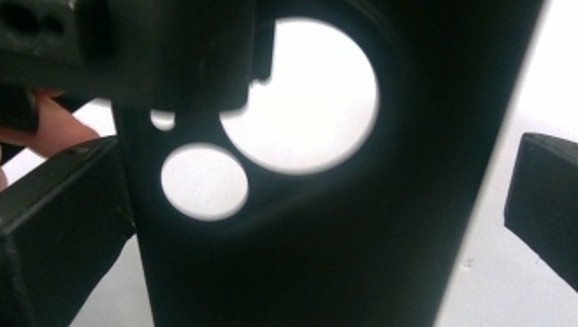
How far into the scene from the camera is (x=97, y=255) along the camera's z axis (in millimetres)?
74

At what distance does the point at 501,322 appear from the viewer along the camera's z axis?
0.543ft

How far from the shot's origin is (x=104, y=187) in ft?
0.244

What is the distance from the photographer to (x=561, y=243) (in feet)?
0.252

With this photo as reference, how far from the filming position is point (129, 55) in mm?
49

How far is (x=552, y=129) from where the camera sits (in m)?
0.214

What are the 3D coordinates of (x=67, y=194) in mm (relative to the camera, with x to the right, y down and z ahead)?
(-37, 5, 64)

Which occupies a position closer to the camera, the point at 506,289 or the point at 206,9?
the point at 206,9

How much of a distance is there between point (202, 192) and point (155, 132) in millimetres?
191

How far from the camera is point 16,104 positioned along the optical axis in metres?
0.101

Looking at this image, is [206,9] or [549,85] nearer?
[206,9]

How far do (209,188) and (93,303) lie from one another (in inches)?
4.06

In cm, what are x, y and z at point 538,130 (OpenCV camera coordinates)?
(14.3, -1.9, 21.7)

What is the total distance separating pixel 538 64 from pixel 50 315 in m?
0.290

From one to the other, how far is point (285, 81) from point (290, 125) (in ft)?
0.187

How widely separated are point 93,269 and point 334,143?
0.675 feet

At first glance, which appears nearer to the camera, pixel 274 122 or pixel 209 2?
pixel 209 2

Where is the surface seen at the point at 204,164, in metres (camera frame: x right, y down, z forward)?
(-0.065, 0.001, 0.296)

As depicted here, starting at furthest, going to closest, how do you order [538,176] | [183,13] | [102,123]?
[102,123], [538,176], [183,13]

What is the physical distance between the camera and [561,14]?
270mm

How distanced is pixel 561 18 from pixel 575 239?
0.267 metres

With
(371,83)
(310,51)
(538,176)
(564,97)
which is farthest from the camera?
(310,51)

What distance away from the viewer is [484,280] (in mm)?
178
